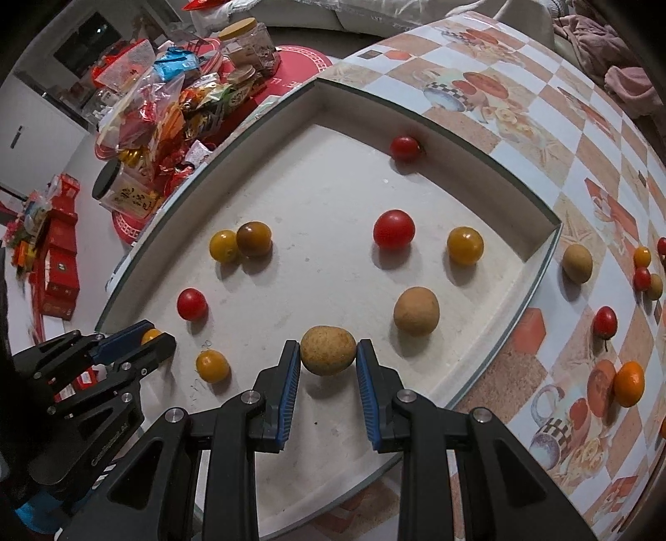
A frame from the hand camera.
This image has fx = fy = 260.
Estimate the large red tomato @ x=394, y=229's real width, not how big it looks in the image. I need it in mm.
Probably around 23 mm.
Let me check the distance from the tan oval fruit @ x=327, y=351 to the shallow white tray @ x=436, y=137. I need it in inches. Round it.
It comes to 6 in.
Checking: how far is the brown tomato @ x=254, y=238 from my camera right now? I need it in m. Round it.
About 0.15 m from the camera.
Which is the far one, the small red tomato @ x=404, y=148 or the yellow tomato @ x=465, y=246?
The small red tomato is farther.
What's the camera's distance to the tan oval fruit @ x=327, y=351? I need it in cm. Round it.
11 cm or so.
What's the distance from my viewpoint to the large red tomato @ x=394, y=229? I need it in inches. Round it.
Close to 5 in.
